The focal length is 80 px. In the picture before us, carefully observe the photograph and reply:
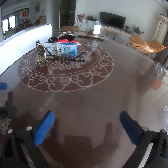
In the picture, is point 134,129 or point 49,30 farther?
point 49,30

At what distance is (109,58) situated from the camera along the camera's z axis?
0.27m

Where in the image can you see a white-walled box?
(14,42)

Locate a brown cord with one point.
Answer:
[69,59]

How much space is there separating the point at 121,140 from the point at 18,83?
27.4cm

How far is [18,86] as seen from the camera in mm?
157

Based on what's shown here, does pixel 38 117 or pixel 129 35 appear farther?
pixel 129 35

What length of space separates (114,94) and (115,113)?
0.146 feet

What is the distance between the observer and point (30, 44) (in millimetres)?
275

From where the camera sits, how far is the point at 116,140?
0.330 ft

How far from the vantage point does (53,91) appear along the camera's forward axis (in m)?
0.16

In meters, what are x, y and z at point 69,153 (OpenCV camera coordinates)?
(-0.023, 0.103, 0.084)

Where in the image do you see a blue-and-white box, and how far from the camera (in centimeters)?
(62, 49), 23.0 centimeters

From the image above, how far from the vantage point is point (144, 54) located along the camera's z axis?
0.39 meters

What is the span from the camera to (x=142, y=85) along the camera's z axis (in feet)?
0.64

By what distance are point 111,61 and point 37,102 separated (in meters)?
0.25

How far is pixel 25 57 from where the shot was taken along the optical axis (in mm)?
252

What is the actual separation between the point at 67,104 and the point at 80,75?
0.08 meters

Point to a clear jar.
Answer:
[94, 27]

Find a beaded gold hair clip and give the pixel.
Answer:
(41,53)

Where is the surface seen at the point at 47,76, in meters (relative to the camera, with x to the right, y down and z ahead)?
(-0.091, -0.019, 0.185)

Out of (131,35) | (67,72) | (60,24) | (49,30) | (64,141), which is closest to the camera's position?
(64,141)
